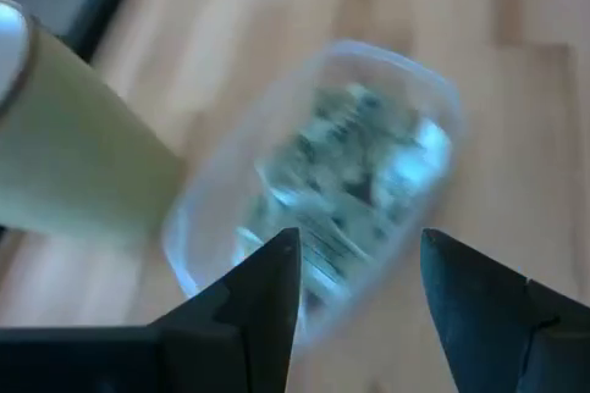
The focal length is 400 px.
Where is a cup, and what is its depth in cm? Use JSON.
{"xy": [55, 166], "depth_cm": 17.1}
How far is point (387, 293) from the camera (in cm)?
19.0
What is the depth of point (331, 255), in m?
0.18
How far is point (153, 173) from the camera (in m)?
0.23
